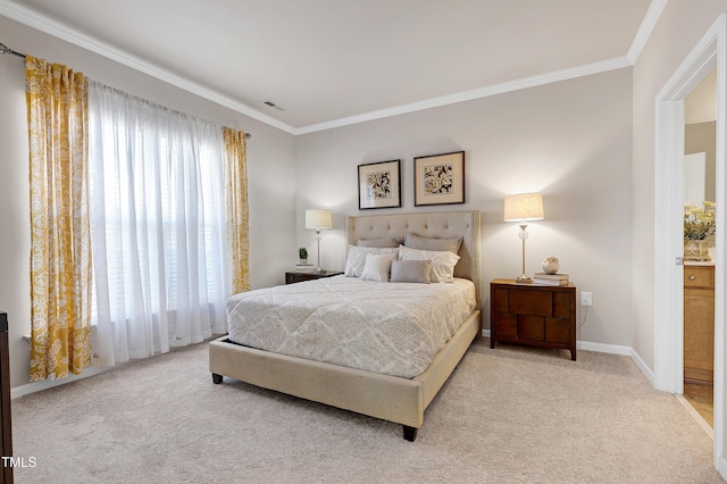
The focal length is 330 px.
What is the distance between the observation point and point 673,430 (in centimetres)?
187

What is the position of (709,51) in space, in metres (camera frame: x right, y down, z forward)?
(1.82, -1.00, 1.72)

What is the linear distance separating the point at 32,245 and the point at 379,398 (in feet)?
8.66

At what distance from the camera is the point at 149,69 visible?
3109 mm

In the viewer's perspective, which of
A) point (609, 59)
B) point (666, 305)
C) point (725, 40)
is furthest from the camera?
point (609, 59)

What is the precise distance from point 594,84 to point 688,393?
9.02 feet

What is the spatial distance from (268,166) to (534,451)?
4174 mm

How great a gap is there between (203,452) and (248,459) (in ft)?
0.86

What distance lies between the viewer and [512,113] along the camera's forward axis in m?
3.55

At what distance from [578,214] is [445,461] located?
9.04 ft

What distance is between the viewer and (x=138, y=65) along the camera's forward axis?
119 inches

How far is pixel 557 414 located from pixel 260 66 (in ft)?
12.2

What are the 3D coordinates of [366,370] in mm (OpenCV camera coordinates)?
(17, 777, 1975)

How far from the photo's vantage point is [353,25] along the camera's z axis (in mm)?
2559

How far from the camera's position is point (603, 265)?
3.18 metres

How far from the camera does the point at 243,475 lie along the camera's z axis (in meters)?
1.57

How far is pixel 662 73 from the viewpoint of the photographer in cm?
232

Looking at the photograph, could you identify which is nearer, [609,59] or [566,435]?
[566,435]

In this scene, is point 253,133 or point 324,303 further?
point 253,133

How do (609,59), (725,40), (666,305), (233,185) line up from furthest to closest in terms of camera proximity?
(233,185)
(609,59)
(666,305)
(725,40)

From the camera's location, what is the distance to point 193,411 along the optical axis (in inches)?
85.5

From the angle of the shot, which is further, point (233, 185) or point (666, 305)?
point (233, 185)

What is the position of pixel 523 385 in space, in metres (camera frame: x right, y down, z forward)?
(1.20, 1.08, 2.47)
